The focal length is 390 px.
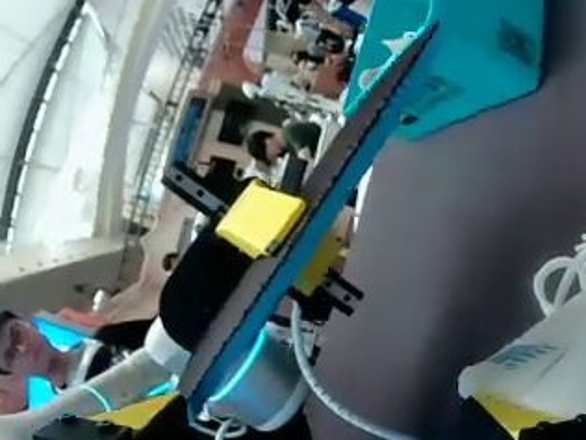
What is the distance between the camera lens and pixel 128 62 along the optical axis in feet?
22.476

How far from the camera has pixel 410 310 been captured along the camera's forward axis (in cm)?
51.3

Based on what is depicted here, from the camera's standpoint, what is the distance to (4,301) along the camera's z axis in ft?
17.807

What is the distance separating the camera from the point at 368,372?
59.0 cm

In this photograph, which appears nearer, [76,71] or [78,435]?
[78,435]

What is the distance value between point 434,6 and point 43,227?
896.8 cm

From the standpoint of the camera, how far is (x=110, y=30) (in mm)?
6853

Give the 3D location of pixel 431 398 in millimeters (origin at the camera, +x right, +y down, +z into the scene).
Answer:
(155, 200, 389)

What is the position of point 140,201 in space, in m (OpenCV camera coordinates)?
(-3.156, -0.427, 7.630)

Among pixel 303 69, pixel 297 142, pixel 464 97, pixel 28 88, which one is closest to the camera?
pixel 464 97

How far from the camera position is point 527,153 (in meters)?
0.342

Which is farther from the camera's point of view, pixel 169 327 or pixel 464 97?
pixel 464 97

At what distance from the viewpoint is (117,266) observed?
24.676 ft

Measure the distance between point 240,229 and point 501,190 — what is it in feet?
1.098

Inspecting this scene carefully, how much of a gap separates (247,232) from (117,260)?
324.79 inches

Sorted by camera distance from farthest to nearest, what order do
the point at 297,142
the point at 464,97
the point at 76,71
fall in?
1. the point at 76,71
2. the point at 297,142
3. the point at 464,97

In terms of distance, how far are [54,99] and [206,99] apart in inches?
138.22

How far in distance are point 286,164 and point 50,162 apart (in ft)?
23.200

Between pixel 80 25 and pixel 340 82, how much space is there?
5.993 meters

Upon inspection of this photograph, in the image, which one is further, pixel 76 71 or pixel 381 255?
pixel 76 71

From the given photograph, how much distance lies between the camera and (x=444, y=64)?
37.3cm

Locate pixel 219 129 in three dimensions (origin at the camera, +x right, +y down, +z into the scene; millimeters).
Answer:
(-1387, -1720, 7149)

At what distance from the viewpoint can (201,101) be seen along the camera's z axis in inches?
280.91
